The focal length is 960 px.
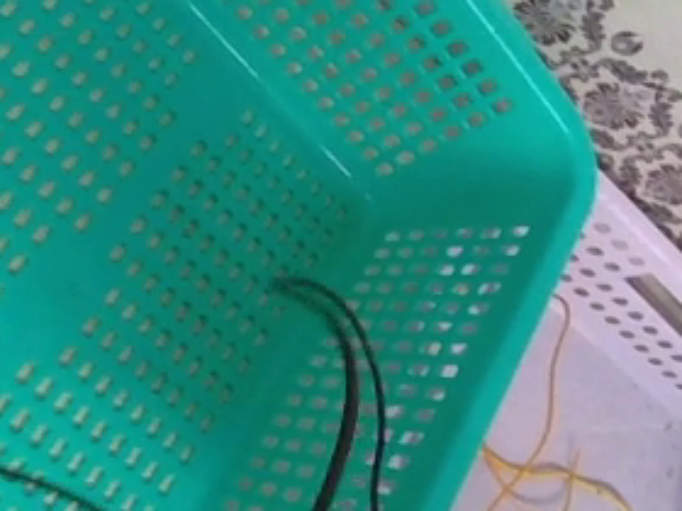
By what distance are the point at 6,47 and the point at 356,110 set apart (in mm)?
150

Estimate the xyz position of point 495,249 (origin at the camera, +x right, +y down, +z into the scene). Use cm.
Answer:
(6.4, -0.2, 40.1)

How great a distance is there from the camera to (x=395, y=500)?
33.0cm

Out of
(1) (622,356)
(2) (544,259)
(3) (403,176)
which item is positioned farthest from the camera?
(1) (622,356)

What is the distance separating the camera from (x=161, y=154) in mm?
400

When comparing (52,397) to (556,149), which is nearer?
(52,397)

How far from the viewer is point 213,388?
0.40 meters

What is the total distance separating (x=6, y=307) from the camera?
35.1 centimetres

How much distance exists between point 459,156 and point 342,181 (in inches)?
2.32

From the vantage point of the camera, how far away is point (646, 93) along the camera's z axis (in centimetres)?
47.2

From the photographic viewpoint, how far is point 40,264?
0.36 metres

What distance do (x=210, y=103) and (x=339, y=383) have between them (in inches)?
5.23

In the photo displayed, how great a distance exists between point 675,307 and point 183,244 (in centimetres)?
26.4

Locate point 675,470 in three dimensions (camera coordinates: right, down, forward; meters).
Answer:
(0.206, 0.133, 0.579)

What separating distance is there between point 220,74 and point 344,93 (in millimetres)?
55

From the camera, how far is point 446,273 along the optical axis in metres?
0.41

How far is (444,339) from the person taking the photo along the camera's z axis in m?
0.38

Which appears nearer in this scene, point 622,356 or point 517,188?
point 517,188

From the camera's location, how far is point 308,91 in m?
0.43

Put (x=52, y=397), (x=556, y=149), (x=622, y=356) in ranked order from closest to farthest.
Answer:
(x=52, y=397) < (x=556, y=149) < (x=622, y=356)

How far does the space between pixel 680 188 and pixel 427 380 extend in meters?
0.23

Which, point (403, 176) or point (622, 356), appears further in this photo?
point (622, 356)

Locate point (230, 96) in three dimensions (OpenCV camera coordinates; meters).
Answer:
(-0.048, -0.069, 0.426)
